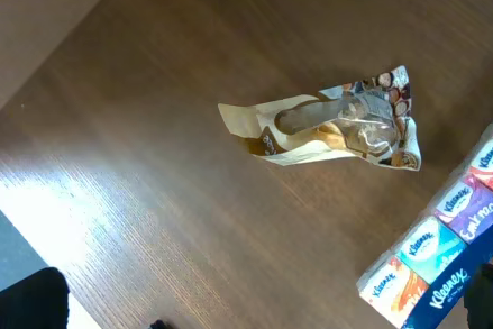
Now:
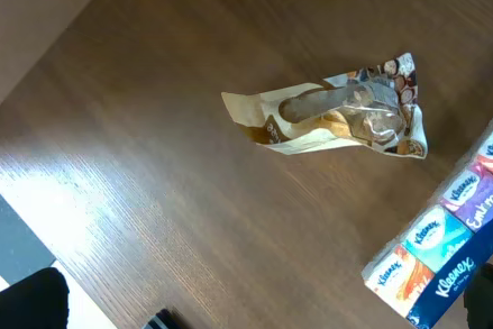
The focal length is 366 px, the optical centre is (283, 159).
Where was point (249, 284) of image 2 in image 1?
[245, 295]
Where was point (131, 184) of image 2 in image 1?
[127, 194]
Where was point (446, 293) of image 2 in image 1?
[440, 304]
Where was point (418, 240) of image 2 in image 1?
[412, 252]
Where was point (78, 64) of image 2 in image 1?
[75, 74]
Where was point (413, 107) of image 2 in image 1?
[407, 119]
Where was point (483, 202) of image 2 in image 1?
[476, 214]
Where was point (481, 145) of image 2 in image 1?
[474, 157]
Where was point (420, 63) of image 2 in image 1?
[414, 76]
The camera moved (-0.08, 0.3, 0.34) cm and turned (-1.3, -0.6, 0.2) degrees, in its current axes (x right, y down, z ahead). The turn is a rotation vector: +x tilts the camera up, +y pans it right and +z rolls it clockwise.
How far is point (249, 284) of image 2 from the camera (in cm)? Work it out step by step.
In image 1: (245, 295)
Lens distortion: small
Without the rotation = (245, 295) rotated by (1.3, 0.6, -0.2) degrees = (250, 286)
Parallax in y = 286 - 284 = 2 px, too small to triangulate
Estimated depth: about 42.4 cm
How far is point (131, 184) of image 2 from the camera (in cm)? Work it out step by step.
In image 1: (127, 194)
Lens distortion: small
Without the rotation = (127, 194) rotated by (1.3, 0.6, -0.2) degrees = (132, 186)
Parallax in y = 186 - 184 = 2 px, too small to triangulate
Estimated depth: about 45.5 cm
